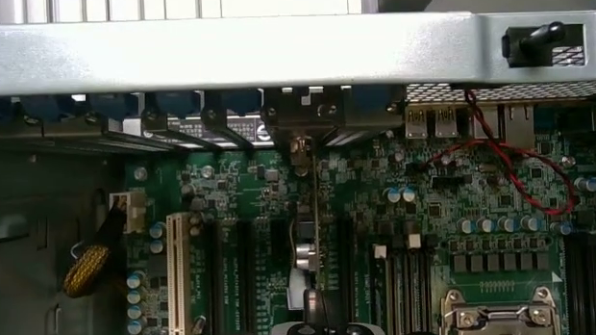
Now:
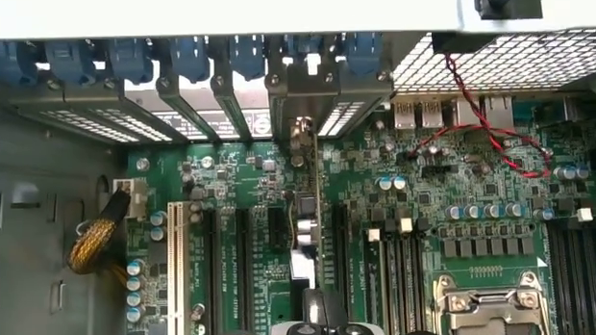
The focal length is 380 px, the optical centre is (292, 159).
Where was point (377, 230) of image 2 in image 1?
[383, 246]
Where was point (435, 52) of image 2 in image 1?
[453, 88]
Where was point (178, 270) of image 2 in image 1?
[178, 284]
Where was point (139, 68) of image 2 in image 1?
[122, 107]
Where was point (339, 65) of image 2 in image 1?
[344, 95]
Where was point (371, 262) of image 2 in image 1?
[377, 277]
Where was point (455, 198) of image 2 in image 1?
[467, 210]
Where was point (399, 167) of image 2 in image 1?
[409, 177]
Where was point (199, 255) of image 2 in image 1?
[200, 267]
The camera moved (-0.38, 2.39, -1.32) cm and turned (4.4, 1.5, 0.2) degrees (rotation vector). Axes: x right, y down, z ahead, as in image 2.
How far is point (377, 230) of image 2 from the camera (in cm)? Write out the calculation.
Match in image 1: (383, 246)
Lens distortion: small
With the camera's turn undone = (383, 246) rotated by (-4.4, -1.5, -0.2) degrees = (375, 276)
Shift in y = 276 − 230 = 46 px
Pixels from centre = 276 − 159 = 117 px
Depth = (focal length × move down − pixels from centre × move ahead) / shift = (380 × 2.39 − 117 × (-1.32)) / 46 = (908.2 − (-154.44)) / 46 = 1062.64 / 46 = 23.1 cm
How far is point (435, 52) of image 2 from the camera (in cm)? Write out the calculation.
Match in image 1: (453, 88)
Lens distortion: small
With the camera's turn undone = (453, 88) rotated by (-4.4, -1.5, -0.2) degrees = (439, 118)
Shift in y = 118 − 52 = 66 px
Pixels from centre = 118 − 159 = -41 px
Depth = (focal length × move down − pixels from centre × move ahead) / shift = (380 × 2.39 − (-41) × (-1.32)) / 66 = (908.2 − 54.12) / 66 = 854.08 / 66 = 12.9 cm
